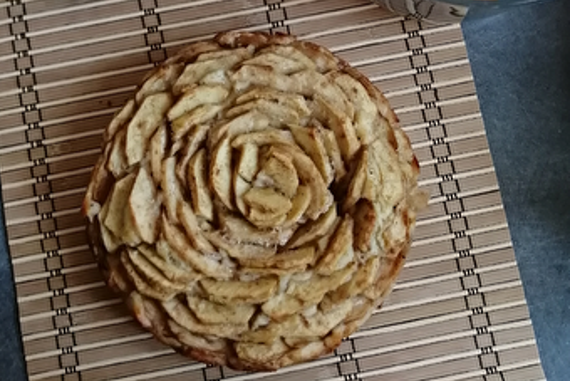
measured depth of the spot at pixel (478, 207) (centimetres): 82.6
distance from camera to the apple tart (centimetres): 75.5
the apple tart at (253, 200) distance from the woven bamboo mat at (101, 62) (centimetres): 15.5
depth at the woven bamboo mat (centimetres): 83.9
the spot at pixel (478, 207) distance from the spot at pixel (535, 291) (centimetres): 6.6
est. distance the spot at pixel (282, 101) to the spot at pixel (560, 274) (centimetres): 22.1
